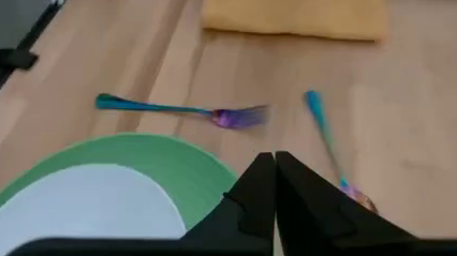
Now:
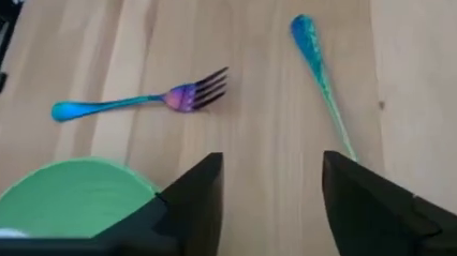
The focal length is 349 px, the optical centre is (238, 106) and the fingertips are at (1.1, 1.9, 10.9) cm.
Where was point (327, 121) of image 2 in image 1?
[326, 154]
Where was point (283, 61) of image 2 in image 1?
[298, 114]
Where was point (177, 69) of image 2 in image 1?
[219, 97]
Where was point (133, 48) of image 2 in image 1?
[180, 74]
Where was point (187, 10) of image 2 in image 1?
[228, 62]
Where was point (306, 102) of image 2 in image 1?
[313, 141]
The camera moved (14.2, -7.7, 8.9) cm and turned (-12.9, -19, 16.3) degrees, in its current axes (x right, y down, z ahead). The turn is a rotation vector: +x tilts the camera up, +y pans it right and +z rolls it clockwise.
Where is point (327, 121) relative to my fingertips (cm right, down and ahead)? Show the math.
Match in image 1: (326, 154)
Lens distortion: small
Corrected for the turn = (326, 154) rotated by (12.9, 19, -16.3) degrees = (465, 27)
Shift in x = 465 - 327 = 138 px
Pixels from centre = 465 - 238 = 227 px
Depth = (focal length × move right - pixels from centre × move ahead) / shift = (349 × 14.2 - 227 × 8.9) / 138 = (4955.8 - 2020.3) / 138 = 2935.5 / 138 = 21.3 cm
Right of the camera = (x - centre x) × depth / focal length = (327 - 238) × 21.3 / 349 = 5.4 cm
Down from the camera = (y - centre y) × depth / focal length = (121 - 106) × 21.3 / 349 = 0.9 cm
Offset = (right, down, depth) - fingertips = (5.4, 0.9, 21.3) - (1.1, 1.9, 10.9) = (4.3, -1.0, 10.4) cm
Between the fingers? no
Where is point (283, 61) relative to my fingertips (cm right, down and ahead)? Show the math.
Match in image 1: (298, 114)
Lens distortion: small
Corrected for the turn = (298, 114) rotated by (12.9, 19, -16.3) degrees = (420, -8)
Shift in x = 420 - 283 = 137 px
Pixels from centre = 420 - 238 = 182 px
Depth = (focal length × move right - pixels from centre × move ahead) / shift = (349 × 14.2 - 182 × 8.9) / 137 = (4955.8 - 1619.8) / 137 = 3336 / 137 = 24.4 cm
Right of the camera = (x - centre x) × depth / focal length = (283 - 238) × 24.4 / 349 = 3.1 cm
Down from the camera = (y - centre y) × depth / focal length = (61 - 106) × 24.4 / 349 = -3.1 cm
Offset = (right, down, depth) - fingertips = (3.1, -3.1, 24.4) - (1.1, 1.9, 10.9) = (2.0, -5.0, 13.5) cm
Between the fingers? no
